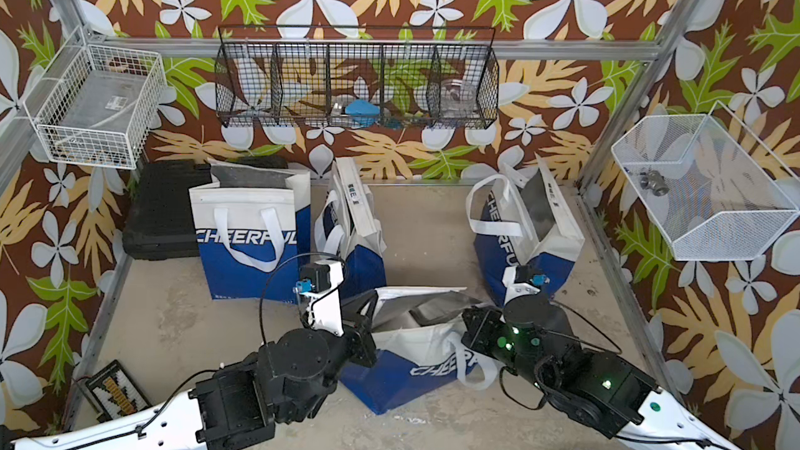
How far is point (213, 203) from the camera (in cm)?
85.2
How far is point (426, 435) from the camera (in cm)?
83.6
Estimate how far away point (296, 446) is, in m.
0.827
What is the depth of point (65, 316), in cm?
90.8
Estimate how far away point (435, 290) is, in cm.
65.9
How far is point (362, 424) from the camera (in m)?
0.845
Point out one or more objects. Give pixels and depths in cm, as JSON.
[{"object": "white wire basket", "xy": [97, 115], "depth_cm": 85.8}]
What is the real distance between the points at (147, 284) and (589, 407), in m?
0.904
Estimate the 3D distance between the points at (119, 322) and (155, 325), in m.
0.087
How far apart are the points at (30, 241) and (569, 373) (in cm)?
87.1
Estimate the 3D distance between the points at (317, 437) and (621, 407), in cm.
52.3
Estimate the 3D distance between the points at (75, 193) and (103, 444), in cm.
64.4
